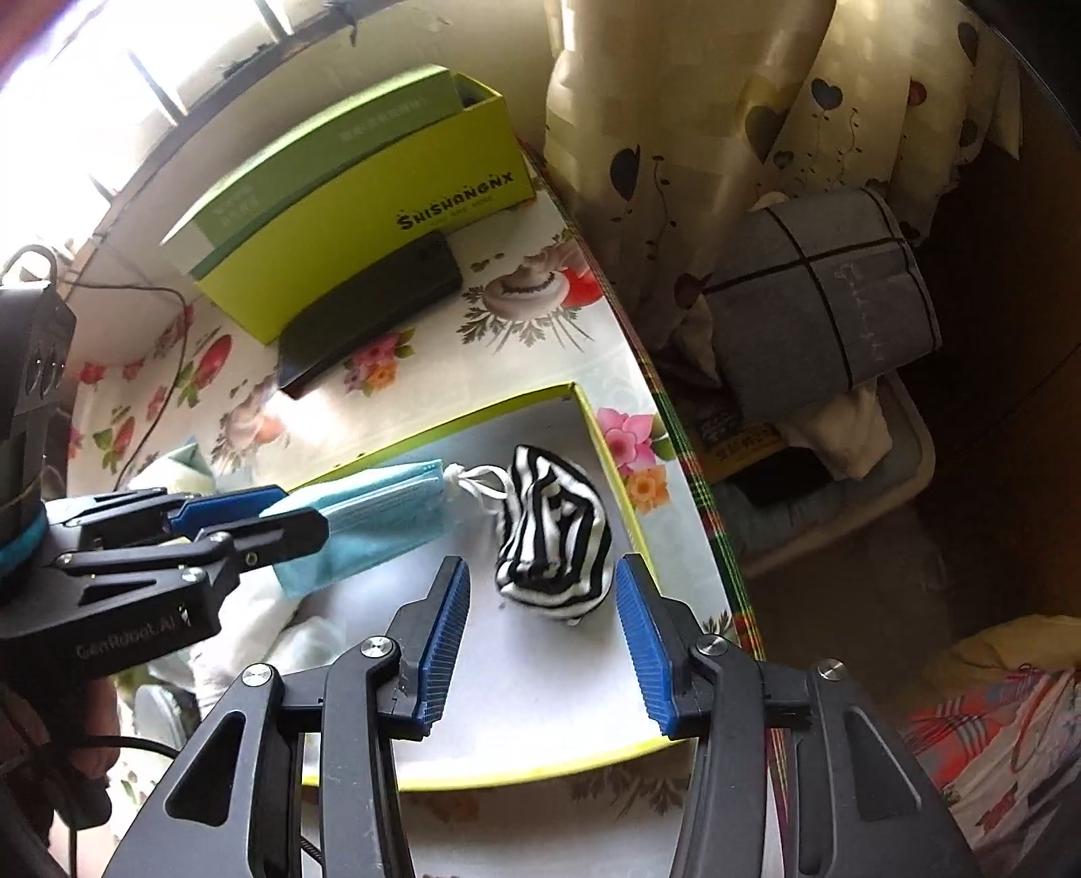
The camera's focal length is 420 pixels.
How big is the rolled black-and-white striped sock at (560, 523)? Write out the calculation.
Actual size ≈ 6.3 cm
Edge pixels: (542, 613), (573, 465)
Apparent size = √((573 - 542)² + (613 - 465)²) = 151 px
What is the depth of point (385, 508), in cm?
16.8
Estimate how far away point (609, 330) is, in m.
0.217
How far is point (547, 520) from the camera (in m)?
0.158
